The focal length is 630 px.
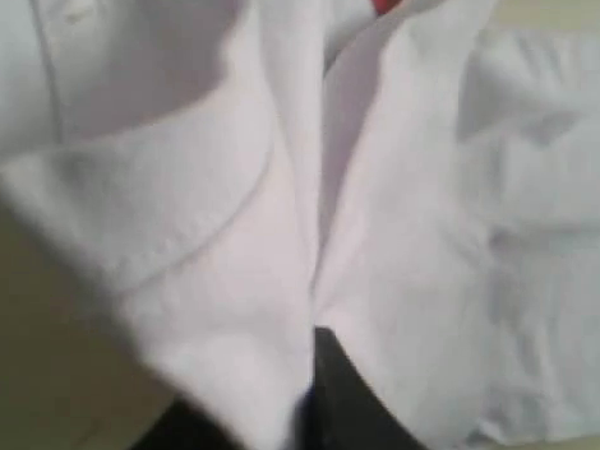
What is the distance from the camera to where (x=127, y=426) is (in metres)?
0.26

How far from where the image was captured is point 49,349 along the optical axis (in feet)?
0.82

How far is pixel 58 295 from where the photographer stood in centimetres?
25.3

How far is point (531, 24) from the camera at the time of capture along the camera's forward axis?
1.187 ft

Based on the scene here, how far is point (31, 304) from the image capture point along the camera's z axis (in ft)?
0.81

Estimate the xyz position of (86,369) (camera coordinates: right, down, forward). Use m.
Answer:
(-0.088, 0.059, 0.257)

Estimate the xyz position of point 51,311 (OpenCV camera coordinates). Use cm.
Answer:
(-10.0, 3.5, 25.2)

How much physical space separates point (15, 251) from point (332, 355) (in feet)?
0.61

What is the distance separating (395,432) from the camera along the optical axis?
8.3 centimetres

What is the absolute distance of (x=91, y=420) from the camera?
0.845 feet

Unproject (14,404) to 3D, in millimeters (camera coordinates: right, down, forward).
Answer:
(-112, 70, 245)

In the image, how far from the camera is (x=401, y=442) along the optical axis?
80mm

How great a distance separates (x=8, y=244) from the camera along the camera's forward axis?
24.5 centimetres
